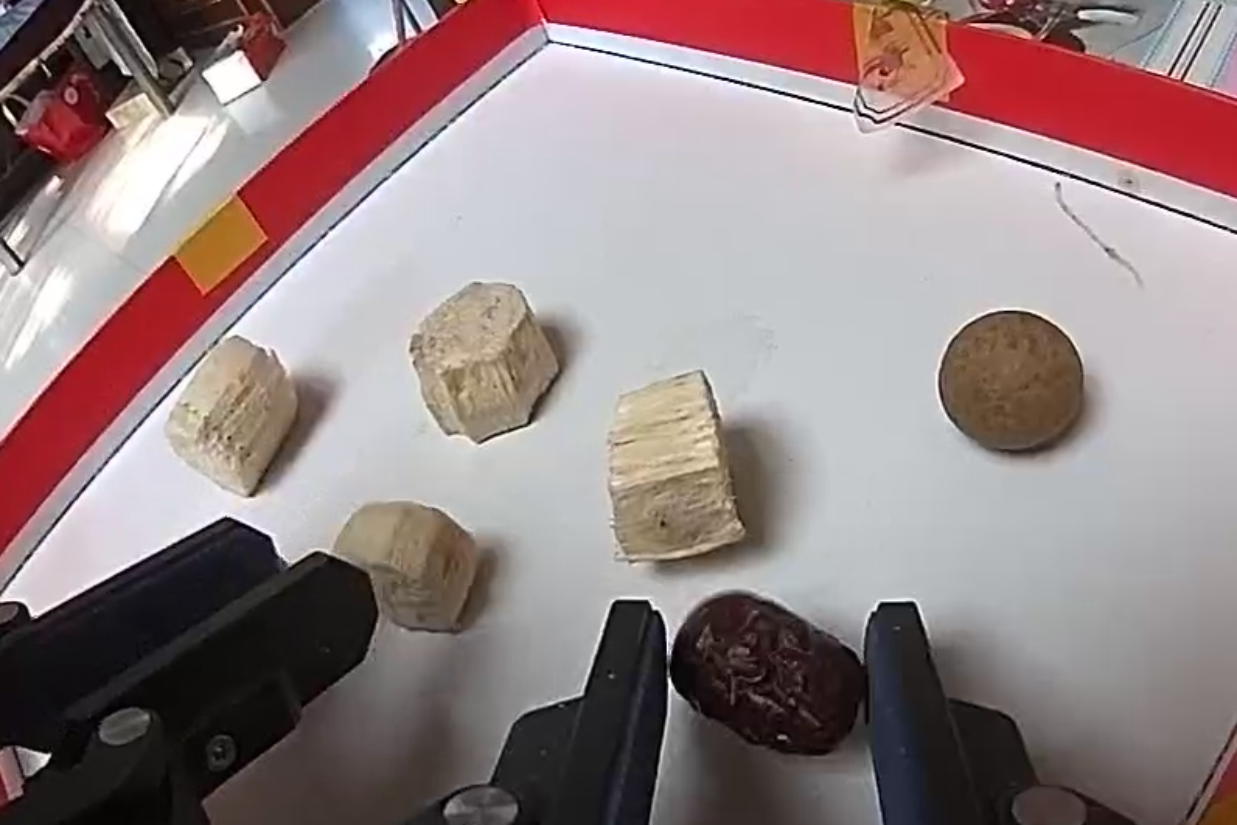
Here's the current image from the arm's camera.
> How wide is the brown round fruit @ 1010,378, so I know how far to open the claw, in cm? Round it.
2 cm
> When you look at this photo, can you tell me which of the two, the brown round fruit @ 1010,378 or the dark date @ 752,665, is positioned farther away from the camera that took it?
the brown round fruit
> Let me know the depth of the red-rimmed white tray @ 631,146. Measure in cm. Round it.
23 cm
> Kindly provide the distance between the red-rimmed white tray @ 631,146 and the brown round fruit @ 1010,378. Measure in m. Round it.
0.13 m
